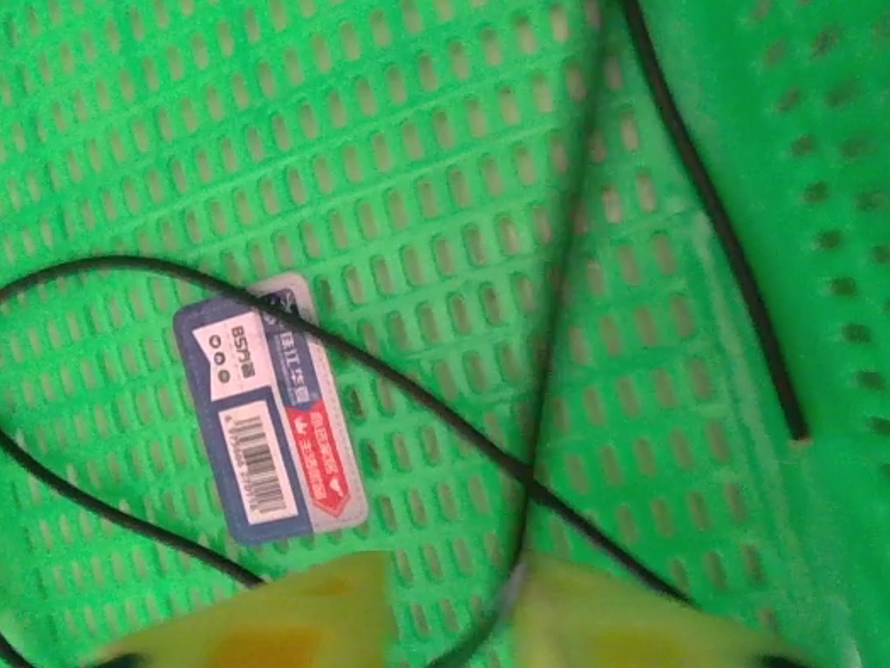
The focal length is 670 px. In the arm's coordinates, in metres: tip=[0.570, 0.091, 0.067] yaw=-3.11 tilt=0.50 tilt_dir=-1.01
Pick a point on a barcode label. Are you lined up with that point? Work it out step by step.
Barcode label: at (279, 413)
Going straight down, the gripper lands at: (502, 509)
Gap right in the picture ~ -0.049 m
Gap up in the picture ~ 0.017 m
Picture right, in the arm's axes = (cos(yaw), sin(yaw)) = (cos(-3.11), sin(-3.11)) = (-1.000, -0.032)
Picture up, in the arm's axes = (-sin(yaw), cos(yaw)) = (0.032, -1.000)
Move = gap right * picture right + gap up * picture up = -0.049 * (-1.000, -0.032) + 0.017 * (0.032, -1.000) = (0.050, -0.015) m
Target = tip + move = (0.570, 0.091) + (0.050, -0.015) = (0.620, 0.076) m
Distance to move = sqrt(0.050**2 + (-0.015)**2) = 0.052 m
Lined up (within 0.02 m)? 0.052 >= 0.02, so no
